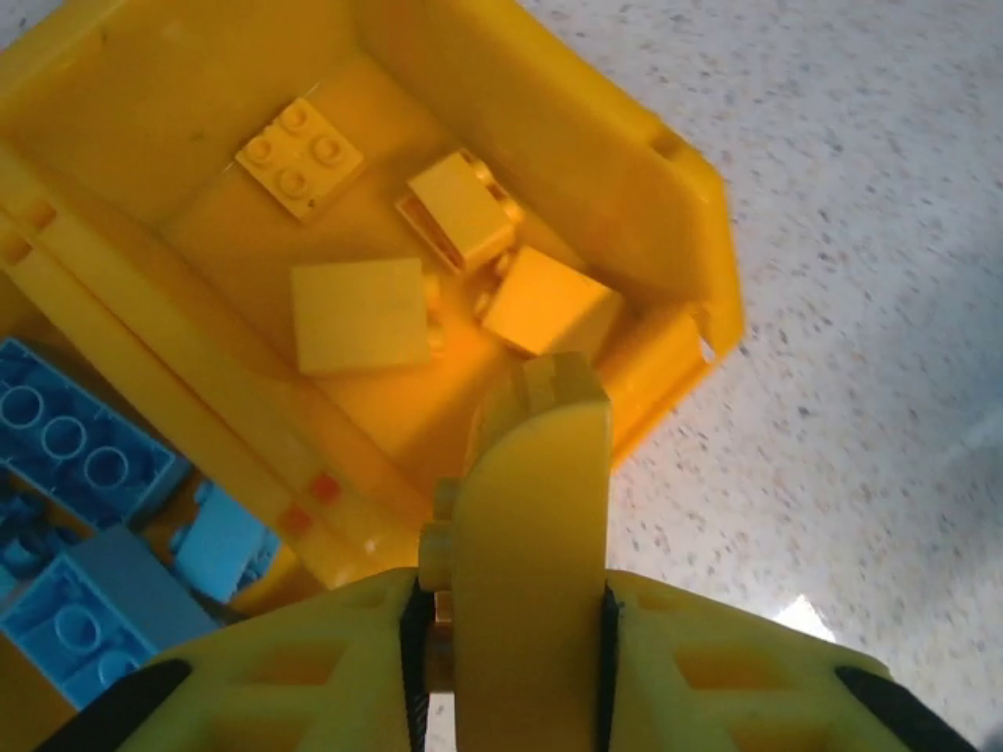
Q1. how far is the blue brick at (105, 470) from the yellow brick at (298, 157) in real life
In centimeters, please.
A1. Looks like 11.7 centimeters.

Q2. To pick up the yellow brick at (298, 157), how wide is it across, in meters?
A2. That'd be about 0.032 meters.

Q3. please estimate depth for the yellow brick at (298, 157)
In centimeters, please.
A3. Estimated at 20.6 centimeters.

